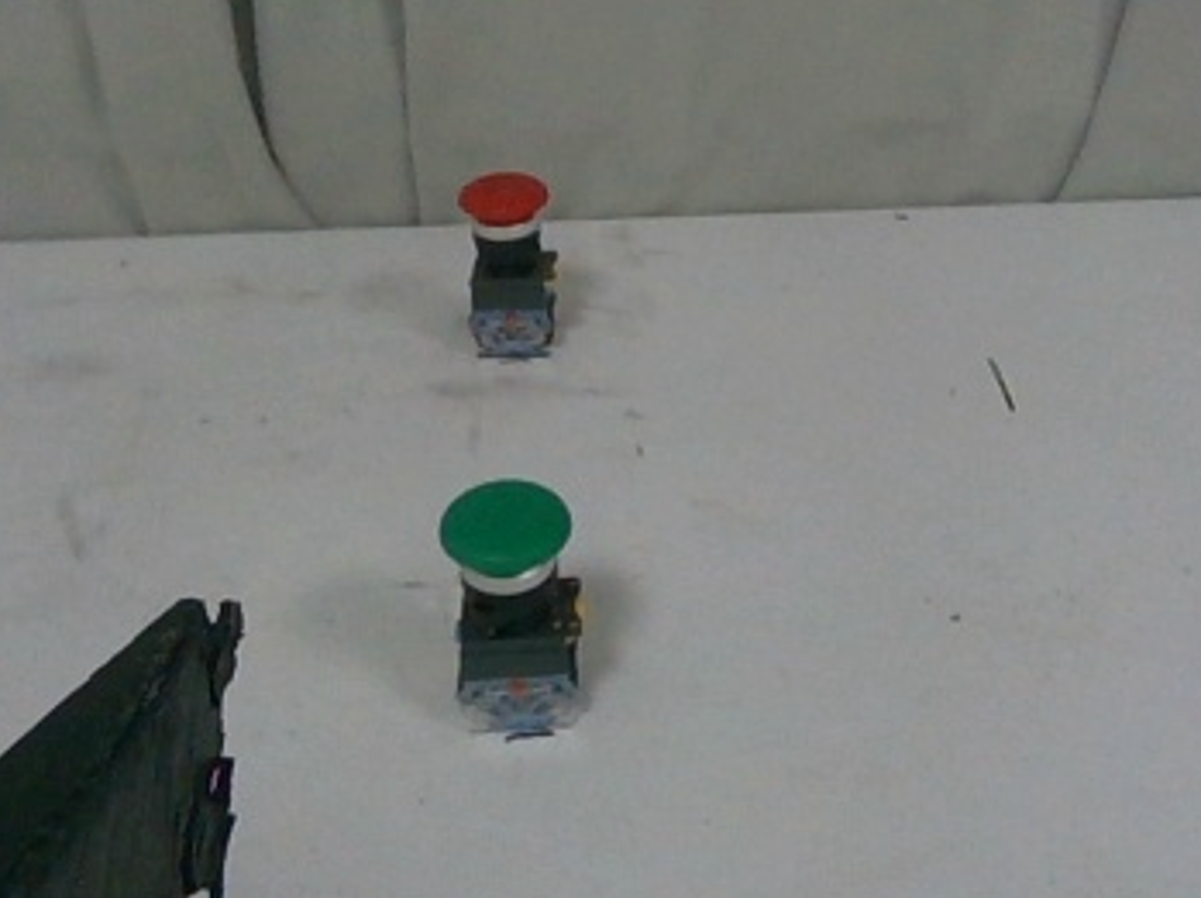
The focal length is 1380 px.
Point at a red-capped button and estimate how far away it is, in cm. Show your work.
Pixel: (497, 197)
Edges: (459, 199), (548, 199)
Size in the image = 548 - 459 = 89 px
Real size ~ 3.8 cm
Depth = focal length * real size / size in the image = 1380 * 3.8 / 89 = 58.9 cm
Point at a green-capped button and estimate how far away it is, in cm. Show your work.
Pixel: (504, 524)
Edges: (447, 556), (561, 499)
Size in the image = sqrt((561 - 447)**2 + (556 - 499)**2) = 127 px
Real size ~ 3.7 cm
Depth = focal length * real size / size in the image = 1380 * 3.7 / 127 = 40.2 cm
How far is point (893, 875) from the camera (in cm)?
38.0
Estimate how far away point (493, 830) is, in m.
0.396
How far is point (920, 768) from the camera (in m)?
0.411
